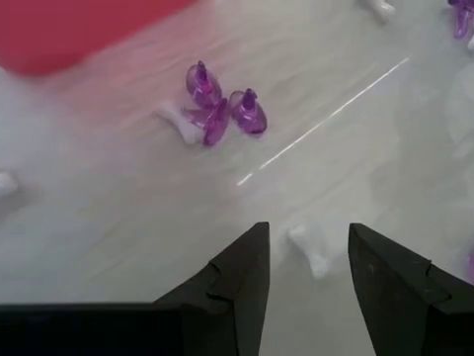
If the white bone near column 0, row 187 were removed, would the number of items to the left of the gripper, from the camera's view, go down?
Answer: yes
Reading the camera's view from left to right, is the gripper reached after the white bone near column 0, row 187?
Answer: yes
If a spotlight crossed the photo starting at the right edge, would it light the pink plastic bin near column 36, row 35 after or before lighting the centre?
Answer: after
